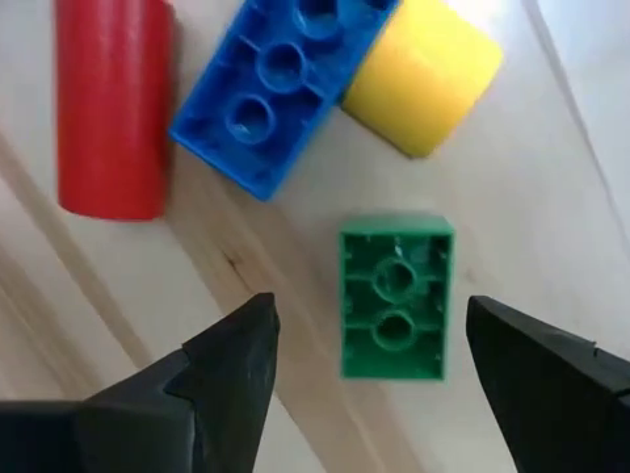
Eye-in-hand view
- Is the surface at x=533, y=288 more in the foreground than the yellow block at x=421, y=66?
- No.
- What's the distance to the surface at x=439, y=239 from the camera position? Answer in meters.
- Its depth is about 0.117 m.
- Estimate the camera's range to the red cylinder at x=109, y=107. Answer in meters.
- Depth: 0.111 m.
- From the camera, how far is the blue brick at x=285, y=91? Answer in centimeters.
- Roughly 10.8 cm from the viewpoint.
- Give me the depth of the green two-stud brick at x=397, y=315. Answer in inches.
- 4.9 in, roughly.
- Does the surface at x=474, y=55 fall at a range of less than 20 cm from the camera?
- Yes.
